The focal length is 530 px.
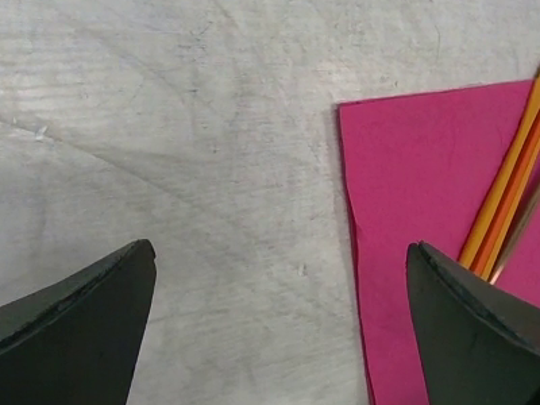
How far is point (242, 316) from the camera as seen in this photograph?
0.785 ft

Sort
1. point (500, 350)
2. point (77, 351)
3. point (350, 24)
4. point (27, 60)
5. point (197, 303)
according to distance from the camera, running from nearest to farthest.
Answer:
point (500, 350), point (77, 351), point (27, 60), point (197, 303), point (350, 24)

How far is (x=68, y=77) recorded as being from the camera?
198 mm

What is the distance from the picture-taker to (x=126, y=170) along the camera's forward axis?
0.691 ft

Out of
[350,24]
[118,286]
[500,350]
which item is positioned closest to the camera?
[500,350]

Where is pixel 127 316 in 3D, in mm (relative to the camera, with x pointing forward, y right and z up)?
(129, -34, -27)

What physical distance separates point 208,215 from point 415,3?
15.6 cm

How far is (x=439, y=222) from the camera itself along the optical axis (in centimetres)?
28.9

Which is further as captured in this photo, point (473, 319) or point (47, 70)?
point (47, 70)

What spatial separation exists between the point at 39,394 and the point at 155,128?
0.142 meters

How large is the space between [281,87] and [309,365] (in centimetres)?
13.3

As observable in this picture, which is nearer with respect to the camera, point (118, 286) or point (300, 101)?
point (118, 286)

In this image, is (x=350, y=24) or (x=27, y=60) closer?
(x=27, y=60)

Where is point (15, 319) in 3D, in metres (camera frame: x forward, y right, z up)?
(0.091, -0.042, -0.020)

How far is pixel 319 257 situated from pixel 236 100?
84 millimetres

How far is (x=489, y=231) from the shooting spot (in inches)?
12.02

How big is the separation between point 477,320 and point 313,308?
0.559ft

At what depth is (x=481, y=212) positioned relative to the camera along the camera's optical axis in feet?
0.993

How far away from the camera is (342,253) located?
0.861 ft

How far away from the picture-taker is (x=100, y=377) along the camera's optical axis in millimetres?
112

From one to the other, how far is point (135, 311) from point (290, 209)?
0.122m

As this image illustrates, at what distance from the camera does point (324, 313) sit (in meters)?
0.260

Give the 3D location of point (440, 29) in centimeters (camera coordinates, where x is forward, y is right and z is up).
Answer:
(28.2, 9.3, 9.5)
